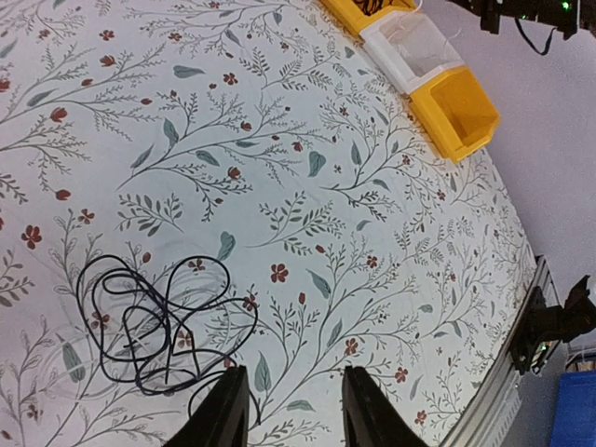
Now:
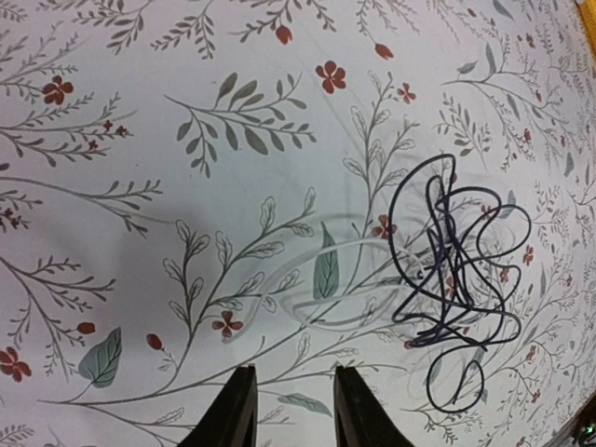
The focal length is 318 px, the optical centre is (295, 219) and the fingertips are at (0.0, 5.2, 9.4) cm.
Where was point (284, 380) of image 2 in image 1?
[86, 440]
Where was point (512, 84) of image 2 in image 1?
[203, 138]
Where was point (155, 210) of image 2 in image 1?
out of view
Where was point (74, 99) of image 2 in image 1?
out of view
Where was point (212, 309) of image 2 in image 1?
[23, 406]
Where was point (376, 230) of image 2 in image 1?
[94, 324]
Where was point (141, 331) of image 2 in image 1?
out of view
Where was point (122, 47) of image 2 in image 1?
out of view
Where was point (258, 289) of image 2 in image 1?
[40, 386]
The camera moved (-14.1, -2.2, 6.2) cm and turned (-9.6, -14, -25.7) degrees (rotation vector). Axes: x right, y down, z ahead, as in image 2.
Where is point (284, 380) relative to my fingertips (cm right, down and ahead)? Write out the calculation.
In image 1: (86, 440)
Lens distortion: too large to triangulate
Estimated depth: about 13.8 cm
Right of the camera: about -0.5 cm
Down from the camera: about 7.7 cm
Offset = (right, down, depth) - fingertips = (-0.5, 7.7, 13.8) - (0.0, 5.2, 9.4) = (-0.5, 2.5, 4.4) cm
Would the fingertips close on that exact spot? no
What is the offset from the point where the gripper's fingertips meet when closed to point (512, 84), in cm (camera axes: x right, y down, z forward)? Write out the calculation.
In image 1: (203, 138)
Lens distortion: too large to triangulate
Estimated depth: about 19.4 cm
Right of the camera: about 17.1 cm
Down from the camera: about -10.6 cm
Offset = (right, down, depth) - fingertips = (17.1, -10.6, 19.4) - (0.0, 5.2, 9.4) = (17.1, -15.8, 10.0) cm
Would the fingertips close on that exact spot? no
